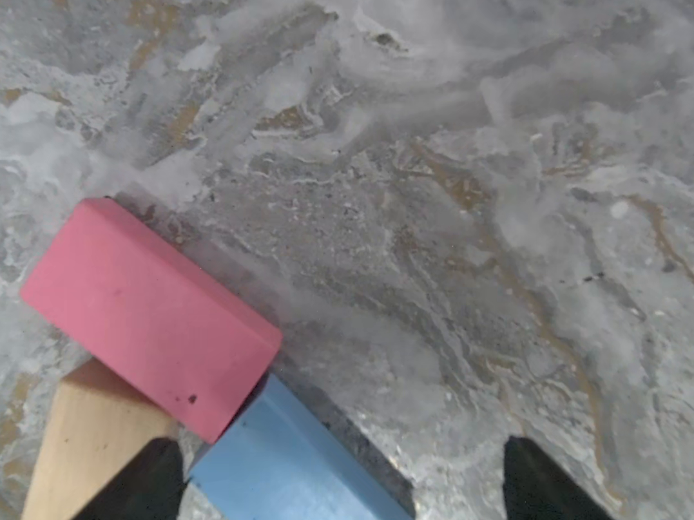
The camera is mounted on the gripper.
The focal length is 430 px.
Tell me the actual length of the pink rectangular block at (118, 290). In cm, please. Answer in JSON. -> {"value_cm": 6.0}
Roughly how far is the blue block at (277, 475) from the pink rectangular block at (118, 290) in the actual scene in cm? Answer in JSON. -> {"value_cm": 6.0}
